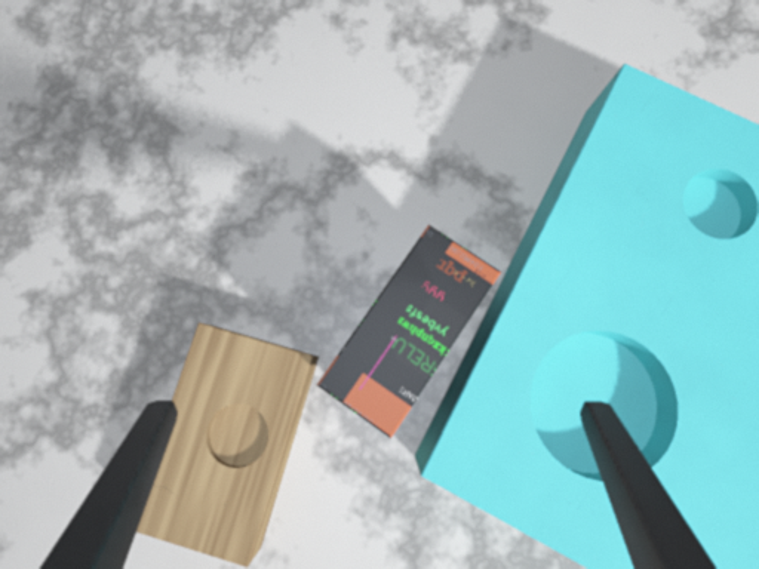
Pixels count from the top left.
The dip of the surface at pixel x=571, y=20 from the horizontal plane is 0°.
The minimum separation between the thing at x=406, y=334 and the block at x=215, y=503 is 0.009 m.
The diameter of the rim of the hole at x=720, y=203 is 0.028 m.
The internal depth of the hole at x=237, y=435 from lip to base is 0.004 m.
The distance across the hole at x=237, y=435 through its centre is 0.024 m.
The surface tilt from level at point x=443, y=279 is 0°.
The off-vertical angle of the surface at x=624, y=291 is 90°.
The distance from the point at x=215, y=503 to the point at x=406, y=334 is 0.100 m.
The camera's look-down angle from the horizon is 80°.
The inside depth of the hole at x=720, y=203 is 0.009 m.
